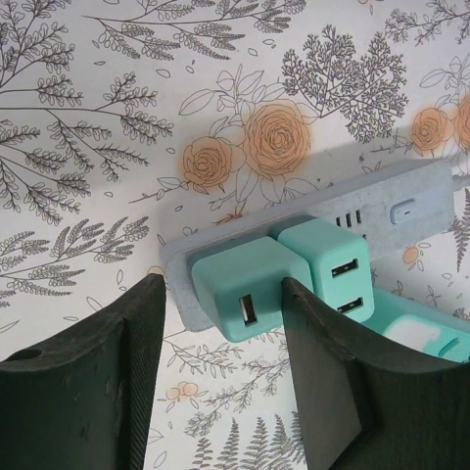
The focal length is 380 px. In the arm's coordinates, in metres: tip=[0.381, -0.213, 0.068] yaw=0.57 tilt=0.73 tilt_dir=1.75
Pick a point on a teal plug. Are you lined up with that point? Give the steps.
Teal plug: pixel (236, 281)
Going straight down, the gripper lands at: (221, 284)
Error right in the picture ≈ 0.004 m
Error up in the picture ≈ 0.002 m
Picture right, in the arm's axes = (cos(yaw), sin(yaw)) = (cos(0.57), sin(0.57)) = (0.842, 0.540)
Picture up, in the arm's axes = (-sin(yaw), cos(yaw)) = (-0.540, 0.842)
Move = error right * picture right + error up * picture up = 0.004 * (0.842, 0.540) + 0.002 * (-0.540, 0.842) = (0.002, 0.004) m
Goal = tip + move = (0.381, -0.213) + (0.002, 0.004) = (0.383, -0.209) m
Distance to move = sqrt(0.002^2 + 0.004^2) = 0.004 m
Lined up (within 0.02 m)? 0.004 < 0.02, so yes
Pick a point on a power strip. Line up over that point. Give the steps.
Power strip: pixel (399, 205)
Going straight down, the gripper lands at: (221, 284)
Error right in the picture ≈ 0.116 m
Error up in the picture ≈ 0.020 m
Picture right, in the arm's axes = (cos(yaw), sin(yaw)) = (cos(0.57), sin(0.57)) = (0.842, 0.540)
Picture up, in the arm's axes = (-sin(yaw), cos(yaw)) = (-0.540, 0.842)
Move = error right * picture right + error up * picture up = 0.116 * (0.842, 0.540) + 0.020 * (-0.540, 0.842) = (0.087, 0.079) m
Goal = tip + move = (0.381, -0.213) + (0.087, 0.079) = (0.468, -0.134) m
Distance to move = sqrt(0.087^2 + 0.079^2) = 0.118 m
Already lined up (within 0.02 m)? 0.118 >= 0.02, so no
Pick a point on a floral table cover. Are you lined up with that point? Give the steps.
Floral table cover: pixel (90, 132)
Going straight down, the gripper lands at: (221, 284)
Error right in the picture ≈ -0.045 m
Error up in the picture ≈ 0.060 m
Picture right, in the arm's axes = (cos(yaw), sin(yaw)) = (cos(0.57), sin(0.57)) = (0.842, 0.540)
Picture up, in the arm's axes = (-sin(yaw), cos(yaw)) = (-0.540, 0.842)
Move = error right * picture right + error up * picture up = -0.045 * (0.842, 0.540) + 0.060 * (-0.540, 0.842) = (-0.070, 0.026) m
Goal = tip + move = (0.381, -0.213) + (-0.070, 0.026) = (0.311, -0.187) m
Distance to move = sqrt((-0.070)^2 + 0.026^2) = 0.075 m
Lined up (within 0.02 m)? 0.075 >= 0.02, so no
